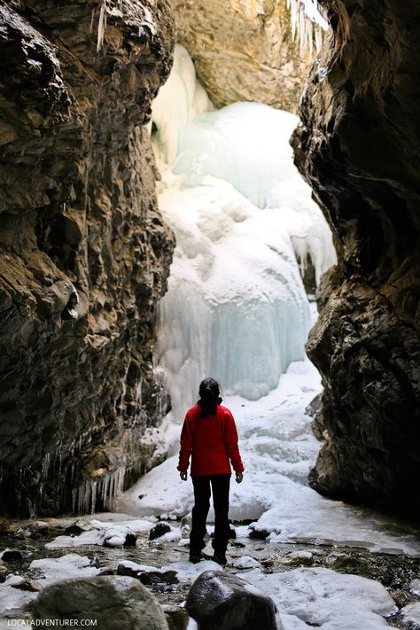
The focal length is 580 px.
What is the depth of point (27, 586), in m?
3.113
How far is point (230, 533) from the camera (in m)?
5.867
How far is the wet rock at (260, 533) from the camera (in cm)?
592.6
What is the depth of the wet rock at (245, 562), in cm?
428.9
